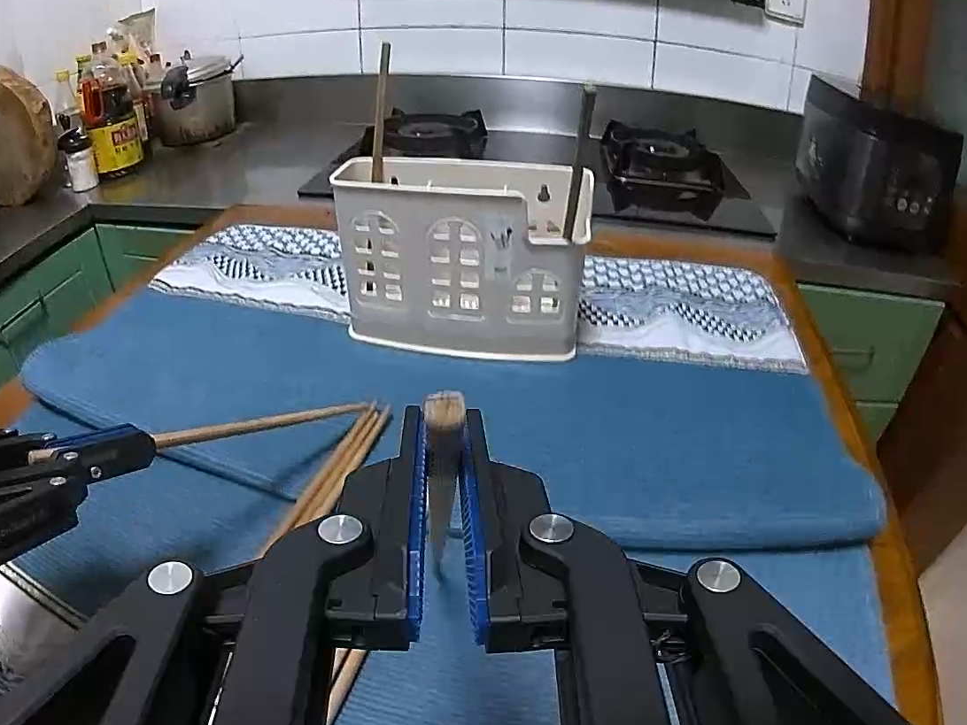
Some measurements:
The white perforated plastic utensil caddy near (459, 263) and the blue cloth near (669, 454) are 20 cm apart.
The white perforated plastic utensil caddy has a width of 18 cm.
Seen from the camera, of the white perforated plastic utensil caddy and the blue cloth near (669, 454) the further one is the white perforated plastic utensil caddy.
